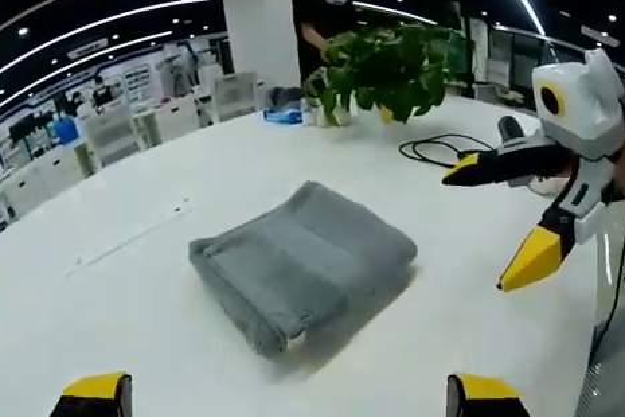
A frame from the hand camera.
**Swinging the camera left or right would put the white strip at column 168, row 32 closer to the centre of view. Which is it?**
left

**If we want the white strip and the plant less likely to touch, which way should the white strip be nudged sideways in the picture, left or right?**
left

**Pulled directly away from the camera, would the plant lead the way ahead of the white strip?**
no

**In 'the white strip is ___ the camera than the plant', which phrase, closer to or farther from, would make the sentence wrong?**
closer to

